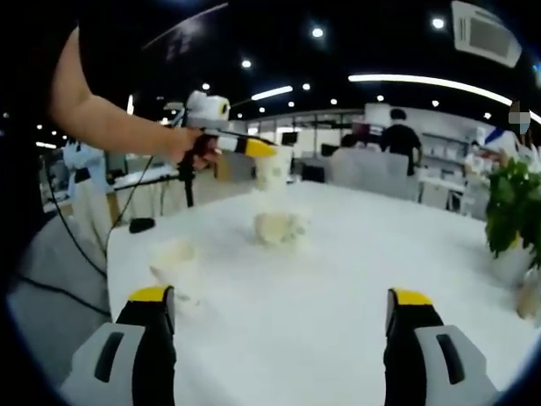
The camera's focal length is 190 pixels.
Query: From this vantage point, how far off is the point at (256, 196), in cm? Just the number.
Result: 88
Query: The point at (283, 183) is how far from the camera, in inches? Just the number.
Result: 13
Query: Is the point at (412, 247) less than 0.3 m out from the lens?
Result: No
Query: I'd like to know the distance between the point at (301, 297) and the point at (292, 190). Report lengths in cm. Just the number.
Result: 79
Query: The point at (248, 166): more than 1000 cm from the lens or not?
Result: No
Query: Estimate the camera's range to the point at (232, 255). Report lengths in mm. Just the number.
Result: 390
